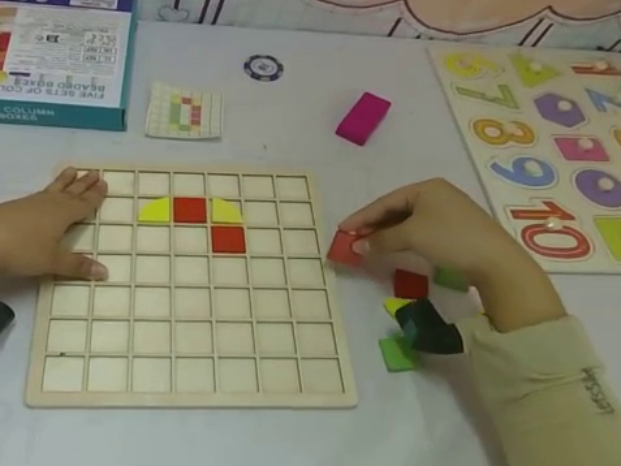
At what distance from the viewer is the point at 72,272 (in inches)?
16.80

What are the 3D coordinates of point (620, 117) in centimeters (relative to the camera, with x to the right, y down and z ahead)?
(30.0, -12.8, 68.5)

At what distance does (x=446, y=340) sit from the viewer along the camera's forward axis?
17.44 inches

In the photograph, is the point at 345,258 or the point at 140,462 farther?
the point at 345,258

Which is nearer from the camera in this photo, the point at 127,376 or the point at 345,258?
the point at 127,376

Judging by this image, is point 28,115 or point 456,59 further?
point 456,59

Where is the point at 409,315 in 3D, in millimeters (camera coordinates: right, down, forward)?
(65, 62, 456)

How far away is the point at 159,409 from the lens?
0.408 m

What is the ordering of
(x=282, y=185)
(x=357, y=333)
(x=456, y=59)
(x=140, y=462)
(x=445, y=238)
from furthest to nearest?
(x=456, y=59), (x=282, y=185), (x=357, y=333), (x=445, y=238), (x=140, y=462)

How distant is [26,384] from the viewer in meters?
0.392

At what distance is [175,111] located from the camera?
1.842 ft

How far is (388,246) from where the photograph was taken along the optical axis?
1.490 feet

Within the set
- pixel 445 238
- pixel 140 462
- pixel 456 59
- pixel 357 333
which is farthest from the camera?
pixel 456 59

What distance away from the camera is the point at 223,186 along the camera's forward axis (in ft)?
1.712

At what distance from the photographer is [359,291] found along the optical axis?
1.636 ft

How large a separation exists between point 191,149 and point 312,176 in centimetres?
10.9

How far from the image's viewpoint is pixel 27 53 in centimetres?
51.1

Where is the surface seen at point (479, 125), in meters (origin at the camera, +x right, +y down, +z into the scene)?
(0.157, -0.114, 0.636)

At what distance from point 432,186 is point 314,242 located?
10.4cm

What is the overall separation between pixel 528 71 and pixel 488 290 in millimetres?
368

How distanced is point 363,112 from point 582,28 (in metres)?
0.288

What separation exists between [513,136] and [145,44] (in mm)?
371

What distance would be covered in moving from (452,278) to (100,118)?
32.1cm
